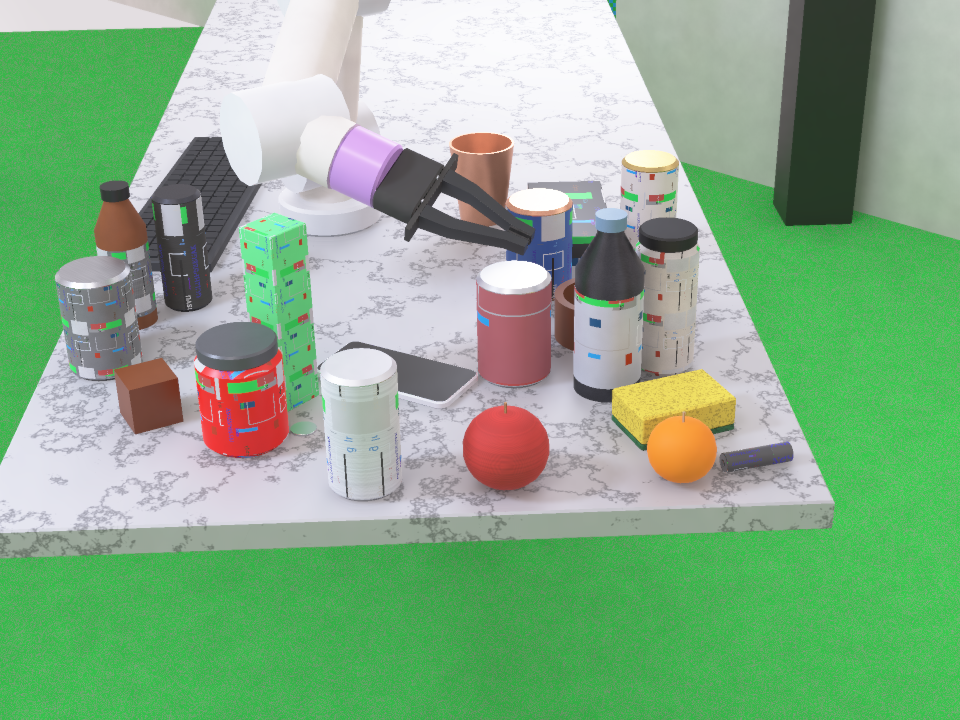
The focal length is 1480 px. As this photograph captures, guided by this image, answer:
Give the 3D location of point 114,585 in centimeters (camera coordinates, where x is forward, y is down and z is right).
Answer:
(258.2, 39.3, -63.7)

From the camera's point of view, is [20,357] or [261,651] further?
[20,357]

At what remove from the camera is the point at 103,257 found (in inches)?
59.46

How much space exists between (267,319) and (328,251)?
15.51 inches

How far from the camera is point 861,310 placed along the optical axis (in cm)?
348.8

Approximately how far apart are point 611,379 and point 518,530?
0.713ft

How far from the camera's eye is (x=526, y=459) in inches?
50.33

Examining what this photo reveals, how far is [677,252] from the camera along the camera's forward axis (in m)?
1.432

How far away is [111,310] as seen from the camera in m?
1.473

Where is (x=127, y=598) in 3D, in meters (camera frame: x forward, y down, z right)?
(2.548, 0.410, -0.607)

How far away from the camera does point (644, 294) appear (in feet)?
4.786

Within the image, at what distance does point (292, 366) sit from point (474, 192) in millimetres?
267

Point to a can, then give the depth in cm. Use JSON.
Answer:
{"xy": [361, 424], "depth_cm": 126.2}

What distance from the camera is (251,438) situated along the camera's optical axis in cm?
135.7

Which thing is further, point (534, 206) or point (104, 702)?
point (104, 702)

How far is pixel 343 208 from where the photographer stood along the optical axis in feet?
5.958

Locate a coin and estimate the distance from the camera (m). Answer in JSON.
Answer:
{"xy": [303, 428], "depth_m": 1.413}

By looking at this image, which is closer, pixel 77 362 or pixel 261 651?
pixel 77 362

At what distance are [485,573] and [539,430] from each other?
1.340m
